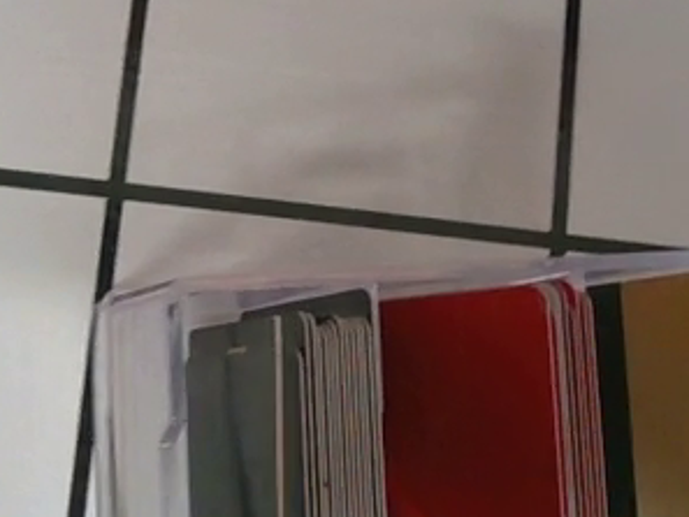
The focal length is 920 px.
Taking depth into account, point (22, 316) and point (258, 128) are 6.6 centimeters apart.
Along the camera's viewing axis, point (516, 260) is 21.1 centimeters out.
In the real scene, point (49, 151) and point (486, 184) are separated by 9.8 centimeters, point to point.
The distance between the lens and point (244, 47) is 20.7 centimeters.
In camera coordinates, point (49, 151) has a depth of 19.7 centimeters.
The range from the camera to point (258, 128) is 20.5 centimeters.
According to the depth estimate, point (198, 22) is 20.6 centimeters from the camera.
